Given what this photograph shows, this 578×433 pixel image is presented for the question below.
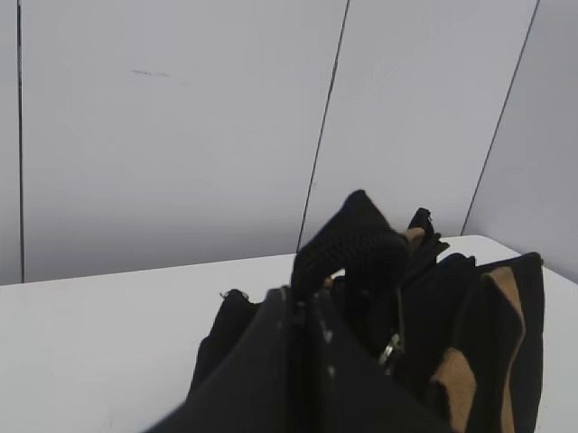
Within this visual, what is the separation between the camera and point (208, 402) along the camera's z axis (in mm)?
69

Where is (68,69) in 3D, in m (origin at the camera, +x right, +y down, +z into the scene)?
(-0.252, -0.150, 0.502)

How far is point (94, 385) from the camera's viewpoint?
0.379m

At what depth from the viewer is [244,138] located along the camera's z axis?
0.635 metres

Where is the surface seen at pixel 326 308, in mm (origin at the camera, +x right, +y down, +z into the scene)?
(8, 25, 104)

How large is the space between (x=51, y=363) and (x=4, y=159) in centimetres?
24.8

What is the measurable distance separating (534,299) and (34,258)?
1.820 ft

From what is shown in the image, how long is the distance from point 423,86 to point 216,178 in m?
0.382

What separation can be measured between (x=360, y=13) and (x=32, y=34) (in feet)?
1.377

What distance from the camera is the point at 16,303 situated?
0.462m

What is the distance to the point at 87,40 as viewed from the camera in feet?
1.639

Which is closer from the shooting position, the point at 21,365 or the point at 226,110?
the point at 21,365

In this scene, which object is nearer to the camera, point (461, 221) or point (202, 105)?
point (202, 105)

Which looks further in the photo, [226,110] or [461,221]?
[461,221]

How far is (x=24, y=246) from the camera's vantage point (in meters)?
0.554

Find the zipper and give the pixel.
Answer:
(390, 350)

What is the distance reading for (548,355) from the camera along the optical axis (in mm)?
534

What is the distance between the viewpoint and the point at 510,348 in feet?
0.884
